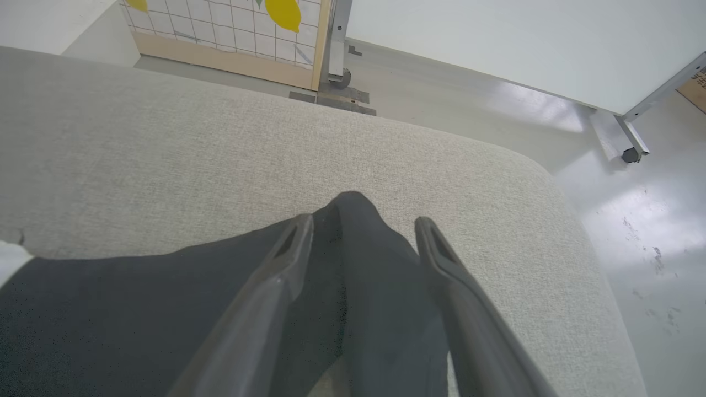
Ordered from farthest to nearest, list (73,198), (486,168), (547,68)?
1. (547,68)
2. (486,168)
3. (73,198)

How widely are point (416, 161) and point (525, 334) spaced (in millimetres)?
153

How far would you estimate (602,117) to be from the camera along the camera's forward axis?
1.02 metres

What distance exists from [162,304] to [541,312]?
25.0cm

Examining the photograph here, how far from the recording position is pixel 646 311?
64.0 centimetres

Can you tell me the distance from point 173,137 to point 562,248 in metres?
0.33

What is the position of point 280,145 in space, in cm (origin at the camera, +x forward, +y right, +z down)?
(20.4, -5.4, -4.0)

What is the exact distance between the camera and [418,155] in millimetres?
243

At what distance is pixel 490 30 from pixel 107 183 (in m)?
0.87

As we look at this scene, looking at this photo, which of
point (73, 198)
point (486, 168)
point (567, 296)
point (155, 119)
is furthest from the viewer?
point (486, 168)

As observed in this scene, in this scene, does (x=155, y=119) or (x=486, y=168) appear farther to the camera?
(x=486, y=168)

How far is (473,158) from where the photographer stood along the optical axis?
0.870ft

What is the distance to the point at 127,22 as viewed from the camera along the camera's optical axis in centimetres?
57.6

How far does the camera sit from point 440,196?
0.23 m

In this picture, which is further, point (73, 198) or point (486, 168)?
point (486, 168)

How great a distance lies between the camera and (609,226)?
75.0cm

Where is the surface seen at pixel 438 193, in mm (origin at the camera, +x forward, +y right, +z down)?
(227, 73, -4)

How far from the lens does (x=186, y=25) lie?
1.909 ft

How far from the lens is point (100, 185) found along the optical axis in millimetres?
153

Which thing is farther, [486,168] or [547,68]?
[547,68]

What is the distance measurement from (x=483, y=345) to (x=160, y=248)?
0.16 metres

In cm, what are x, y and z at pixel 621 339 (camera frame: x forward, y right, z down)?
(21.3, 22.4, 11.7)
